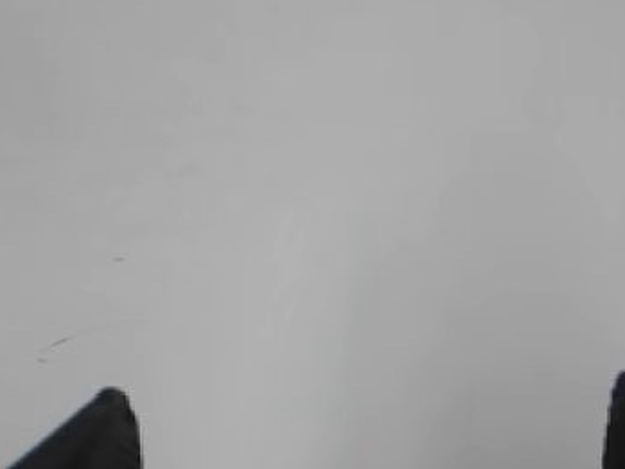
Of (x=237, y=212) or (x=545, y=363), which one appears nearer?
(x=545, y=363)

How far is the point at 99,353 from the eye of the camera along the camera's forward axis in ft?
1.260

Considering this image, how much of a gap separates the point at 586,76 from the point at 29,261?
0.301 meters

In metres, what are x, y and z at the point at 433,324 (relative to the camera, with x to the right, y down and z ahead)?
(0.054, 0.040, 0.386)

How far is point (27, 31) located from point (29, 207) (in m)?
0.126

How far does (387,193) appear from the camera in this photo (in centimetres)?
43.2

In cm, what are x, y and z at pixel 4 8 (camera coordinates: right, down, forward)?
(-17.3, -12.7, 52.1)

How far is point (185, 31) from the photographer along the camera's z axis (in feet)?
1.662

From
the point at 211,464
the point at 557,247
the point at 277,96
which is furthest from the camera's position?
the point at 277,96

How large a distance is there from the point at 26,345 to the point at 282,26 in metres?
0.230

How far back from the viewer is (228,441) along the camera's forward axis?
35.7 cm

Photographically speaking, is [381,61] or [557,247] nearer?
[557,247]

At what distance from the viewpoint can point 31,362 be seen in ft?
1.257

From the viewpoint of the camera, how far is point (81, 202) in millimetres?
435

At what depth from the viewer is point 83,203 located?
43.4cm

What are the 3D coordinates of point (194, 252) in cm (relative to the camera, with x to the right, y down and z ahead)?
(-5.4, 0.8, 41.4)

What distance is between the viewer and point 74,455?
0.099 m

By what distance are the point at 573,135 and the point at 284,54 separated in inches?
6.44

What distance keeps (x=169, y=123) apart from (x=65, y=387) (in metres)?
0.153

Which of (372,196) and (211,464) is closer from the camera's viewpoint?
(211,464)

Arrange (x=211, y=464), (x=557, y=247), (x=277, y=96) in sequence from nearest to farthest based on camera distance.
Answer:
(x=211, y=464), (x=557, y=247), (x=277, y=96)

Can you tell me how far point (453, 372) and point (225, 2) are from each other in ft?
0.877

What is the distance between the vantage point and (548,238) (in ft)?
1.350
